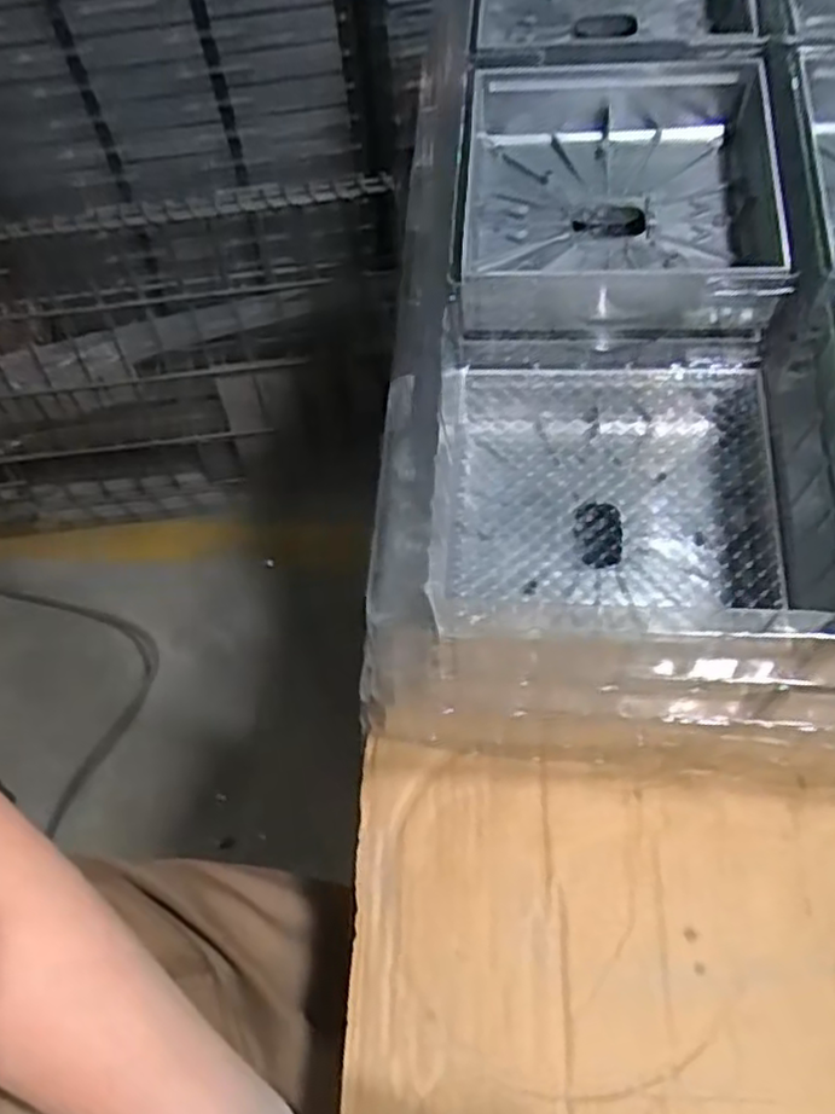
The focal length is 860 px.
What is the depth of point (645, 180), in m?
0.377
